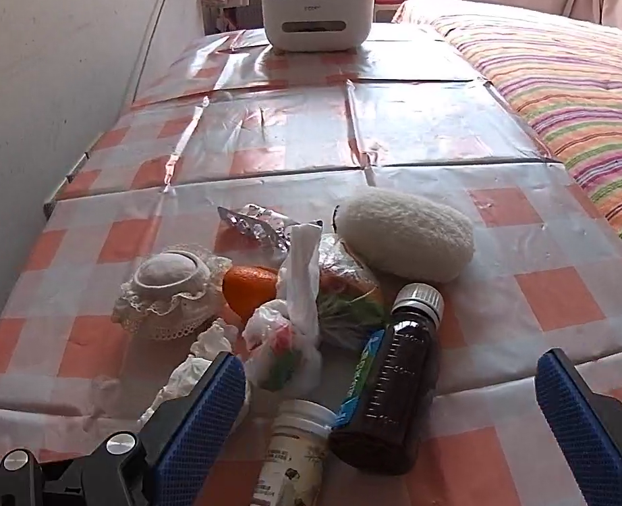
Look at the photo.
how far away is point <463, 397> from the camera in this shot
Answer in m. 0.217
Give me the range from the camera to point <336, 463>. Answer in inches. 7.8
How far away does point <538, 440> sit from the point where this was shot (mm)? 189
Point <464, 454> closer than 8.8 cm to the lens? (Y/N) N
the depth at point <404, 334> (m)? 0.211
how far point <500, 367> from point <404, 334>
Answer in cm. 7.3
